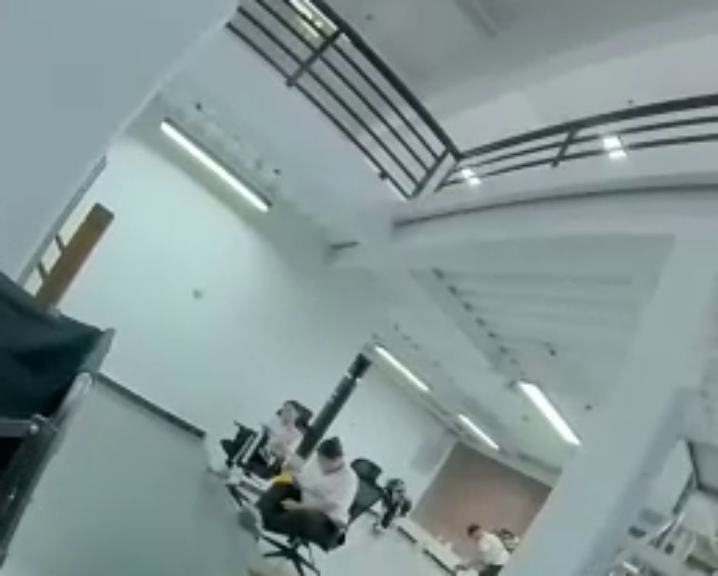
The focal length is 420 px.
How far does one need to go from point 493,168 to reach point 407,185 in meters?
0.78

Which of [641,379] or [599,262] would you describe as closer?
[641,379]

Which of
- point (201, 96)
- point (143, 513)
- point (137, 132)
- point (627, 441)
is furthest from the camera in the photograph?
point (137, 132)

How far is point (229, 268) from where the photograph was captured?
4197 mm

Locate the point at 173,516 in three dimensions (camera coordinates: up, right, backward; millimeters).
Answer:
(-1215, -1023, -1924)

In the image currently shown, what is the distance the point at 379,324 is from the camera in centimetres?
507.2

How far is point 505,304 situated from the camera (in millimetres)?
3683

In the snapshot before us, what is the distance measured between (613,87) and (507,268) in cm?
256.2

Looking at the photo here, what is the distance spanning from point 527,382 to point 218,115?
3.50 meters

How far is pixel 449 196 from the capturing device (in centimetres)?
314.8

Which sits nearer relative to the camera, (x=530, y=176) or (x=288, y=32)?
(x=530, y=176)

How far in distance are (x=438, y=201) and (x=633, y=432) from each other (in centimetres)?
230.2

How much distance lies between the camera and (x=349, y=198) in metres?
3.58

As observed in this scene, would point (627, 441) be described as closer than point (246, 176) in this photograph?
Yes

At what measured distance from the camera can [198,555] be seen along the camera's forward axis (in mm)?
1675

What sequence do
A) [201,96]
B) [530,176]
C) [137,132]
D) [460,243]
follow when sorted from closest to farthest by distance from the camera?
1. [530,176]
2. [460,243]
3. [201,96]
4. [137,132]

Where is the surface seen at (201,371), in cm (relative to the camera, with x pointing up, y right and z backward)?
(-79.8, -159.1, -401.3)

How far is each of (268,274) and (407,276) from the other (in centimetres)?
147.7

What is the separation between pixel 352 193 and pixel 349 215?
18.7cm

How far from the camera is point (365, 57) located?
3.60 meters

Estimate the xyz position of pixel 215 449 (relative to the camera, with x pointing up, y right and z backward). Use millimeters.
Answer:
(-1566, -1435, -3799)

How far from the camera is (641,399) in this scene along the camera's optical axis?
128.0 centimetres

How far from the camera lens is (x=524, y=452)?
4.91 meters
